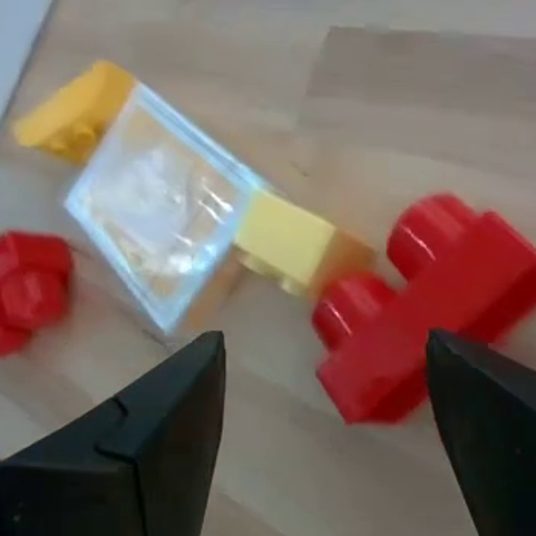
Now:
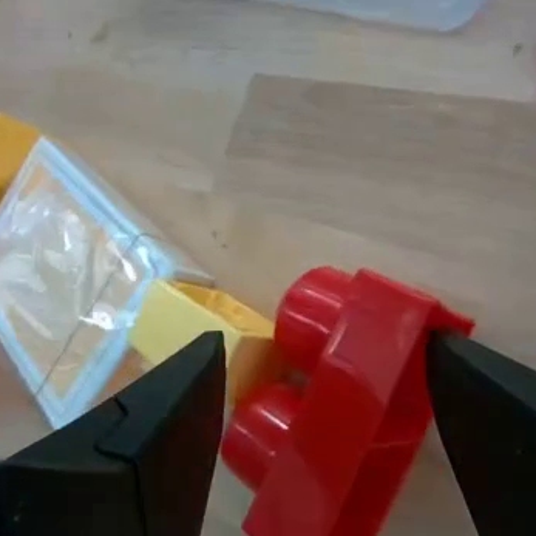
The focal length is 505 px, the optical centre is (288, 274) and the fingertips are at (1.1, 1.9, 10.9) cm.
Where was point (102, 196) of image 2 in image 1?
[200, 134]
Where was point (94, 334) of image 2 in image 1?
[193, 249]
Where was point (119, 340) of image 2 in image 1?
[217, 252]
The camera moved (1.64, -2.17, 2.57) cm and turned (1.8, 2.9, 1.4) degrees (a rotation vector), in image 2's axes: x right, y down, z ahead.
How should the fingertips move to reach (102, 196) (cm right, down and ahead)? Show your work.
Match in image 1: (200, 134)
Lens distortion: small
With the camera's turn undone = (200, 134) rotated by (-1.8, -2.9, -1.4) degrees = (171, 152)
Parallax in x = 171 - 102 = 69 px
Pixels from centre = 171 - 288 = -117 px
Depth = (focal length × move right - pixels from centre × move ahead) / parallax = (505 × 1.64 - (-117) × 2.57) / 69 = (828.2 - (-300.69)) / 69 = 1128.89 / 69 = 16.4 cm
Right of the camera = (x - centre x) × depth / focal length = (102 - 288) × 16.4 / 505 = -6.0 cm
Down from the camera = (y - centre y) × depth / focal length = (196 - 274) × 16.4 / 505 = -2.5 cm
Offset = (right, down, depth) - fingertips = (-6.0, -2.5, 16.4) - (1.1, 1.9, 10.9) = (-7.1, -4.4, 5.5) cm
Would the fingertips close on that exact spot? no
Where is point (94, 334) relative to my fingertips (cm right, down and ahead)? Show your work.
Match in image 1: (193, 249)
Lens distortion: small
With the camera's turn undone = (193, 249) rotated by (-1.8, -2.9, -1.4) degrees = (166, 267)
Parallax in x = 166 - 94 = 72 px
Pixels from centre = 166 - 288 = -122 px
Depth = (focal length × move right - pixels from centre × move ahead) / parallax = (505 × 1.64 - (-122) × 2.57) / 72 = (828.2 - (-313.54)) / 72 = 1141.74 / 72 = 15.9 cm
Right of the camera = (x - centre x) × depth / focal length = (94 - 288) × 15.9 / 505 = -6.1 cm
Down from the camera = (y - centre y) × depth / focal length = (334 - 274) × 15.9 / 505 = 1.9 cm
Offset = (right, down, depth) - fingertips = (-6.1, 1.9, 15.9) - (1.1, 1.9, 10.9) = (-7.2, 0.0, 5.0) cm
Would the fingertips close on that exact spot? no
